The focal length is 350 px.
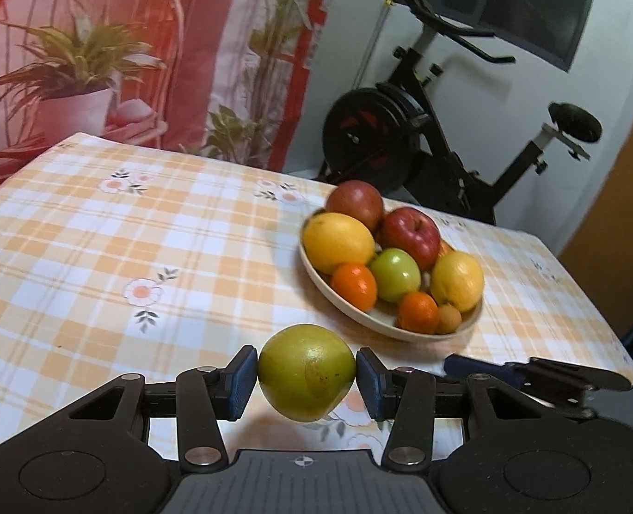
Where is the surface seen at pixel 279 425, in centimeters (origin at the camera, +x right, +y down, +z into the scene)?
(-2.2, 10.2, 19.1)

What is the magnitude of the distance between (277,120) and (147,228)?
74.0 cm

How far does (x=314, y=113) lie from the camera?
152.0 cm

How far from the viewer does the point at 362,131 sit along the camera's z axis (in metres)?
1.371

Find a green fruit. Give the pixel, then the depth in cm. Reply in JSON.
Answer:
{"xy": [306, 385], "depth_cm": 13.1}

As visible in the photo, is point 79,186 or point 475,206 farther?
point 475,206

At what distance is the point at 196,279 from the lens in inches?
10.57

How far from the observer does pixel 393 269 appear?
0.284 metres

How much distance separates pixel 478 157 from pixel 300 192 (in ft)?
3.970

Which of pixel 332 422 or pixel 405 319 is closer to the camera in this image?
pixel 332 422

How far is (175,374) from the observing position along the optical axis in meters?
0.197

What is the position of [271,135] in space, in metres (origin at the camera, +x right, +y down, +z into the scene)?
(-0.128, -0.355, 0.958)

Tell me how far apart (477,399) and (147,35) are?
0.664 m

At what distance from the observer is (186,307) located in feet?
0.796

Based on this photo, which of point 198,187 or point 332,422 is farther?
point 198,187

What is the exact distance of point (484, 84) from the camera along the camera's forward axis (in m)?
1.224

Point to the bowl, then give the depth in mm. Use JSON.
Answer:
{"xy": [344, 304], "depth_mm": 257}

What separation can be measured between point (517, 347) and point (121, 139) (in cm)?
69.6

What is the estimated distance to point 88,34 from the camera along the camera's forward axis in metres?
0.363
